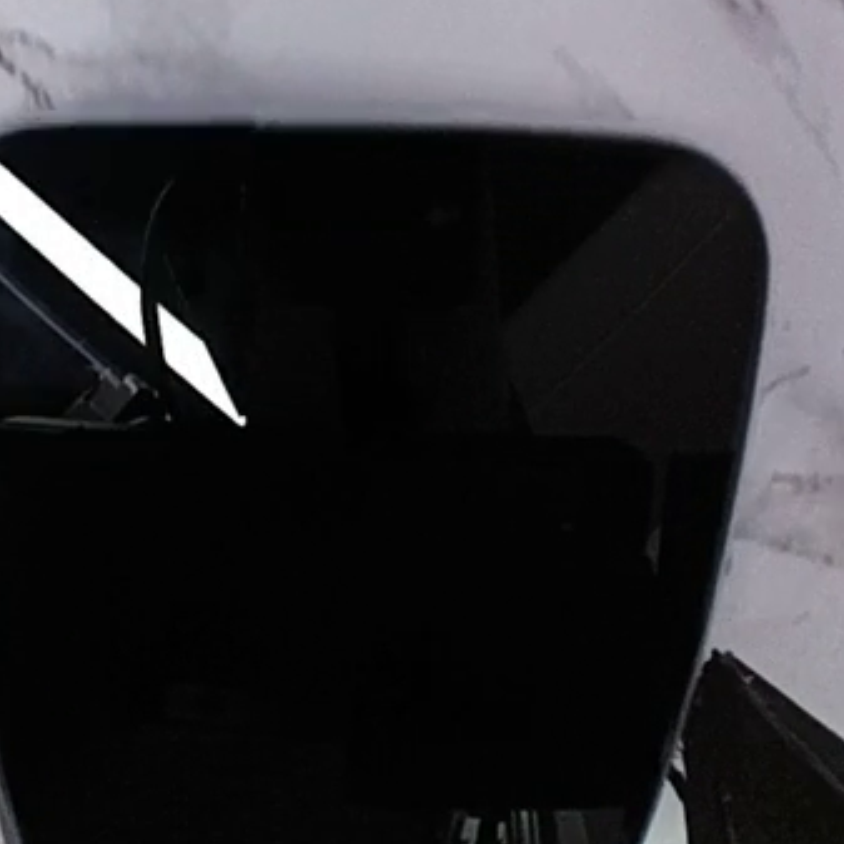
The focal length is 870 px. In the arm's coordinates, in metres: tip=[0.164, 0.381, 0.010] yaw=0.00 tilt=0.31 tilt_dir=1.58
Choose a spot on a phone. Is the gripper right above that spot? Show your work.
Phone: at (356, 529)
Where the gripper would land: (319, 732)
Offset right in the picture ≈ 0.004 m
Offset up in the picture ≈ 0.027 m
Picture right, in the arm's axes = (cos(yaw), sin(yaw)) = (cos(0.00), sin(0.00)) = (1.000, 0.000)
Picture up, in the arm's axes = (-sin(yaw), cos(yaw)) = (0.000, 1.000)
Move = offset right × picture right + offset up × picture up = 0.004 × (1.000, 0.000) + 0.027 × (0.000, 1.000) = (0.004, 0.027) m
Target = tip + move = (0.164, 0.381) + (0.004, 0.027) = (0.168, 0.408) m
Length of the move = √(0.004² + 0.027²) = 0.027 m
Lined up (within 0.02 m)? 0.027 ≥ 0.02, so no
